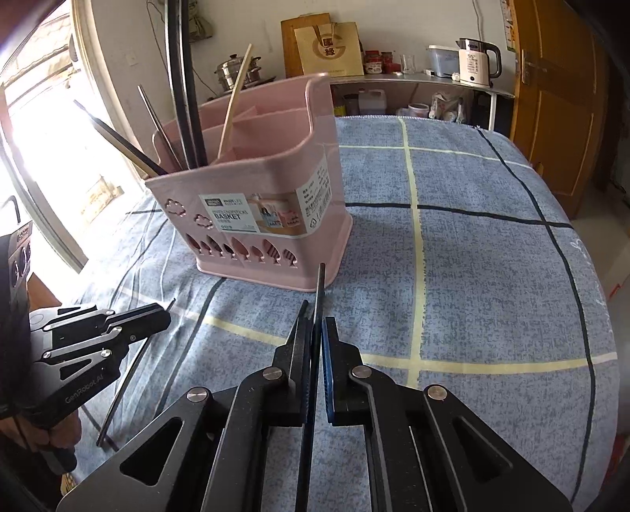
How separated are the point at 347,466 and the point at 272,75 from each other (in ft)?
5.764

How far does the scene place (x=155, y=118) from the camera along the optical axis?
14.9 centimetres

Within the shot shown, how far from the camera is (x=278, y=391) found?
7.3 centimetres

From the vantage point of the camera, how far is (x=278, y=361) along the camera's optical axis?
0.087 metres

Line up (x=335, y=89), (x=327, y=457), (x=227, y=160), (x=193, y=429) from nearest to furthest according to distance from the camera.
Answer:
(x=193, y=429) → (x=327, y=457) → (x=227, y=160) → (x=335, y=89)

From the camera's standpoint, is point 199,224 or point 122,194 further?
point 122,194

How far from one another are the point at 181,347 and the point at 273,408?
0.147 metres

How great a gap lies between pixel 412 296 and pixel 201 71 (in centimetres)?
189.8

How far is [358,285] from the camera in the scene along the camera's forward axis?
0.180 metres

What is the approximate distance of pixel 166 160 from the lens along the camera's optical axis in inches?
6.87

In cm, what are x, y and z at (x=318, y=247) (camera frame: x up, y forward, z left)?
(1.2, 16.6, -0.4)

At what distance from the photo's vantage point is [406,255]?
188mm

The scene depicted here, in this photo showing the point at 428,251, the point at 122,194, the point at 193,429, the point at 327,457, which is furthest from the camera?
the point at 122,194

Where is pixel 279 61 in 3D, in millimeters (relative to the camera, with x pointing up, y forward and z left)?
(1288, 1122, 214)

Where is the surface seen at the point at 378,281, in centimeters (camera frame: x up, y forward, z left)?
(-1.3, 17.8, -4.9)

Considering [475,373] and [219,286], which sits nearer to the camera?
[475,373]

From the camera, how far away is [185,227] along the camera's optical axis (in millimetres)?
185

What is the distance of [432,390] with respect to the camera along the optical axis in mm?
66

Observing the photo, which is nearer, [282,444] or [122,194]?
[282,444]

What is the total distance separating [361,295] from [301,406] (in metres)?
0.115

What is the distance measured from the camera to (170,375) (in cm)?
15.8

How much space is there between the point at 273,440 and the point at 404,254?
0.169 meters
